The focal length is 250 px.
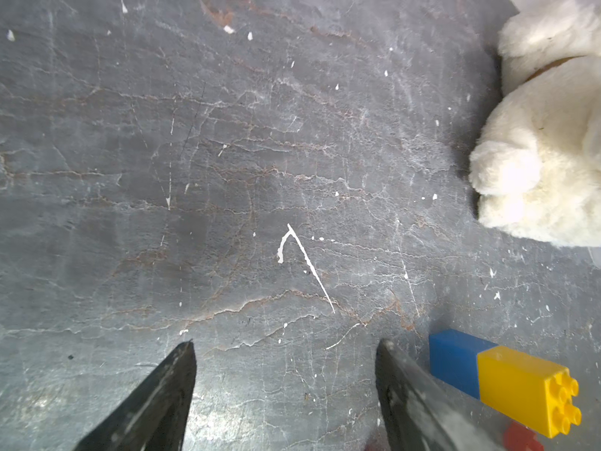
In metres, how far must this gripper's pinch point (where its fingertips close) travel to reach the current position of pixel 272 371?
0.081

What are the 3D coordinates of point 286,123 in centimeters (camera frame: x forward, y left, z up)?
(17.7, 1.1, 6.8)

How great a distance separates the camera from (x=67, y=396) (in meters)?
0.118

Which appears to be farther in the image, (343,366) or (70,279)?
(343,366)

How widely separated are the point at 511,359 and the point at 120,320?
25.5 centimetres

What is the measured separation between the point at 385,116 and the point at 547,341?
334mm

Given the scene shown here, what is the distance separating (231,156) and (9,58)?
11.3 cm

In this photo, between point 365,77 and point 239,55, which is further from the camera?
point 365,77

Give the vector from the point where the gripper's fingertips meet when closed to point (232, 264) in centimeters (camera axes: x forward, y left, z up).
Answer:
(5.9, 3.7, 2.4)

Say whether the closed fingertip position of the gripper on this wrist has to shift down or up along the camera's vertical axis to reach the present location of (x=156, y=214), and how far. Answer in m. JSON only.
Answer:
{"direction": "up", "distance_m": 0.052}

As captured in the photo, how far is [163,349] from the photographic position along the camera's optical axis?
0.450 ft

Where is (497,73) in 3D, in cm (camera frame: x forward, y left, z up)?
(31.4, -23.8, 17.2)

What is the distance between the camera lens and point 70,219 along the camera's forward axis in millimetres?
119

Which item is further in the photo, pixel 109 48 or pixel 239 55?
pixel 239 55

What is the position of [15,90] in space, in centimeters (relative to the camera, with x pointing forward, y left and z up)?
(11.0, 13.7, 6.1)

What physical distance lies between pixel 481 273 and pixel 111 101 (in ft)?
1.124

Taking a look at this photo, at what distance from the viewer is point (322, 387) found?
0.182 metres

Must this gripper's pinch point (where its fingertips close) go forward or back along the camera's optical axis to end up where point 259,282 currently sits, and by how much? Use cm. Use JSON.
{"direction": "forward", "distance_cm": 6.7}

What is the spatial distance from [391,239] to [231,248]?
0.443 feet

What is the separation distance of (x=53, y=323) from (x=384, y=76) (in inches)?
10.95

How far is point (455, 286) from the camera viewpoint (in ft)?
0.838

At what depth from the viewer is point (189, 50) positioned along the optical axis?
0.148 metres

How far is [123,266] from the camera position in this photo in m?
0.129

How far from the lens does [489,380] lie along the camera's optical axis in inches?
7.67

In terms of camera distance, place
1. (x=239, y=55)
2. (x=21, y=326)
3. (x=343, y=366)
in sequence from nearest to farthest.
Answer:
(x=21, y=326), (x=239, y=55), (x=343, y=366)

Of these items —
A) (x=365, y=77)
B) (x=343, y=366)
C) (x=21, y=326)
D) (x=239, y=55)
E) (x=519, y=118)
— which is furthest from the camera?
(x=519, y=118)

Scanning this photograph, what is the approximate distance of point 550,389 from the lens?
6.65 inches
